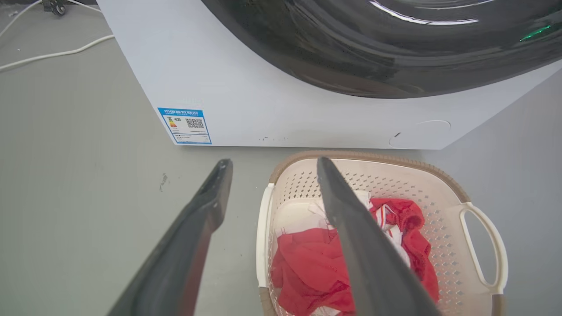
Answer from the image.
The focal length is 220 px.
From this vantage point, how far off is the basket seen at (439,206)?
The scene depth at the basket seen at (439,206) is 342mm.

How much further from the camera does pixel (79,42) appear to be than pixel (492,297)?
The difference in camera distance, pixel (79,42) minus pixel (492,297), is 384mm.

Quick one: pixel (382,152) or pixel (362,254), which is farther out from the camera?
Between pixel (382,152) and pixel (362,254), the one that lies farther from the camera is pixel (382,152).

Looking at this photo, what's the depth of pixel (519,64)?
Pixel (519,64) appears at a camera distance of 238mm.

Give an estimate of the distance between the basket seen at (439,206) and pixel (382,152).
Straight-line distance, the basket seen at (439,206) to pixel (382,152): 185mm.

Estimate the true distance between pixel (492,297) and pixel (362,254).
The estimated distance from pixel (362,254) to pixel (492,297) is 337mm.

distance from camera to pixel (419,168)?
Judging by eye, pixel (419,168) is 335mm from the camera.

What's the camera's distance to pixel (205,285)?
The distance from the camera to pixel (205,285) is 343mm.

